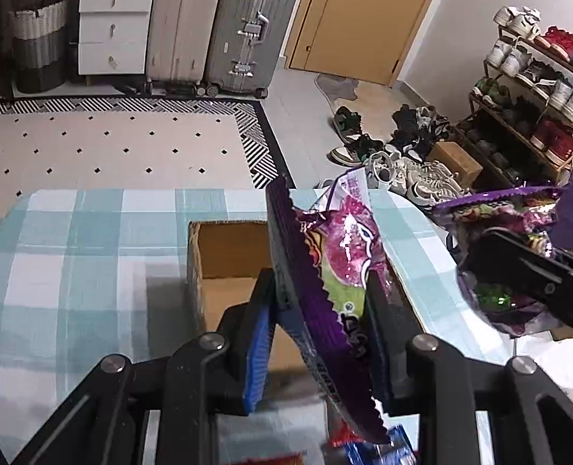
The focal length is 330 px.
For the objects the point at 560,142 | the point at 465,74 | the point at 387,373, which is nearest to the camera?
the point at 387,373

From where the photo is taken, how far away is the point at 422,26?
1998 millimetres

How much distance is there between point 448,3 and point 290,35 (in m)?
1.212

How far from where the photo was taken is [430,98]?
212.3 centimetres

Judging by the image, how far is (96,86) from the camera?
136.2cm

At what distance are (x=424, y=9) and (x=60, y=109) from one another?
96.06 inches

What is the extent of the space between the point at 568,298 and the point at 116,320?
0.384 meters

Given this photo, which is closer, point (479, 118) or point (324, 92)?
point (479, 118)

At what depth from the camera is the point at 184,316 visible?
353mm

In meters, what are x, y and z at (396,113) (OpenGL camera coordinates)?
(0.687, 0.741, -1.907)

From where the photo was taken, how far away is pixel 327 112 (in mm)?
1760

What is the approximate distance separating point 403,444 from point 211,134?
1311 millimetres

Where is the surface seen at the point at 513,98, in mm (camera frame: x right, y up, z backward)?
(1192, 682, -1342)

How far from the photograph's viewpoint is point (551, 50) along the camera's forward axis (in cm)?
95.5

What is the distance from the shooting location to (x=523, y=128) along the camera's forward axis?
1.230m

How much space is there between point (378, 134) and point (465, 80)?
80.1 cm

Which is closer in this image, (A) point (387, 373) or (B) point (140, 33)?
(A) point (387, 373)

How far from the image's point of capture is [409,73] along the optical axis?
7.504 feet

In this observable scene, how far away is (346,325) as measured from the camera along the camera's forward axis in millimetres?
100

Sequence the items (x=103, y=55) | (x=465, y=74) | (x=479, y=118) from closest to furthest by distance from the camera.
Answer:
(x=103, y=55), (x=479, y=118), (x=465, y=74)

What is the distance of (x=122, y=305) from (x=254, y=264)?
0.162 m

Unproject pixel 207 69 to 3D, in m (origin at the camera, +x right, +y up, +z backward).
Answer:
(-0.405, 0.787, -1.462)
